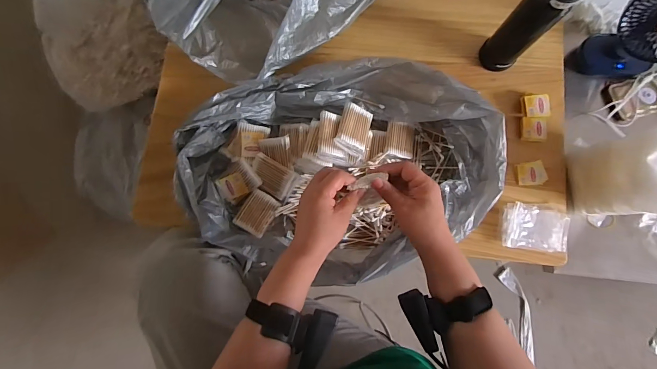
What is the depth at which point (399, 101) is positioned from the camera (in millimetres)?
560

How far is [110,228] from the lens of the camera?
1.104 m

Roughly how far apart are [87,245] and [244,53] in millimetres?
904

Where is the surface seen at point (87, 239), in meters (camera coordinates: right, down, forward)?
(-0.789, 0.181, 1.090)

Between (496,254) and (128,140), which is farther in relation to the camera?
(128,140)

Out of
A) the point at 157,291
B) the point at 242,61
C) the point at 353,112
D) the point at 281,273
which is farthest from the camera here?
the point at 242,61

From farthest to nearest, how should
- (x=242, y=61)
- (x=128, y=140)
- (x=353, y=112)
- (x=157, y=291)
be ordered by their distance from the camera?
(x=128, y=140) > (x=242, y=61) > (x=353, y=112) > (x=157, y=291)

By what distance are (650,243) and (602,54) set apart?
1.270ft

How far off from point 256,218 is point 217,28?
1.174ft

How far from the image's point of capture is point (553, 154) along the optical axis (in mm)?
620

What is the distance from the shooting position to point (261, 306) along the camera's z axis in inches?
14.92

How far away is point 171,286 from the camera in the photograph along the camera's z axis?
466 millimetres

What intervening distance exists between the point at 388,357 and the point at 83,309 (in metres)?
1.135

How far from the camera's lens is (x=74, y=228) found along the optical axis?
1.061 m

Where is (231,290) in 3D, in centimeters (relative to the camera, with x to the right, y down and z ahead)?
(-14.2, 15.6, 48.8)

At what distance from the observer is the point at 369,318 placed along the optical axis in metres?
1.033

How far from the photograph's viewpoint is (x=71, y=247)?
1081 millimetres

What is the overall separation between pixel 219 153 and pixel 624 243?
805 millimetres

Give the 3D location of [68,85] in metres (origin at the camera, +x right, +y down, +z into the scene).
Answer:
(-0.704, -0.269, 0.901)

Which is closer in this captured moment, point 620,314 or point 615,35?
point 615,35

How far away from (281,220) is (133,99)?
63.8 centimetres

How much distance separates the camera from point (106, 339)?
1155 millimetres
